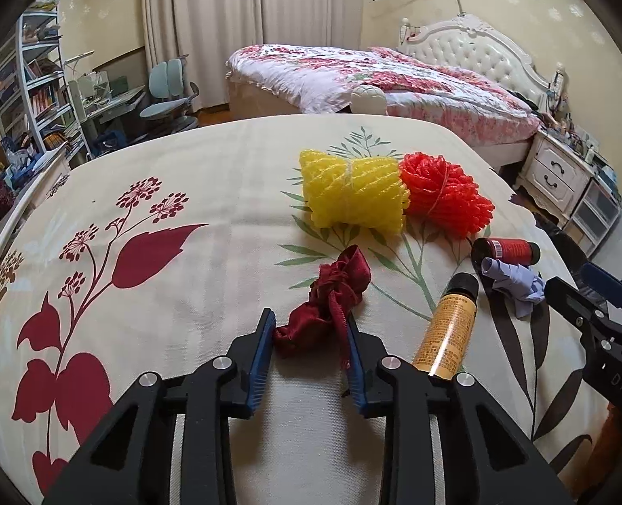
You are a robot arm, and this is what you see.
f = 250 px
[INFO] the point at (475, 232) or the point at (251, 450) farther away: the point at (475, 232)
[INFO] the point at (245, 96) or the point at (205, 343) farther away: the point at (245, 96)
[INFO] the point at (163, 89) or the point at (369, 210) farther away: the point at (163, 89)
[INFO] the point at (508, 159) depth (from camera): 110.4 cm
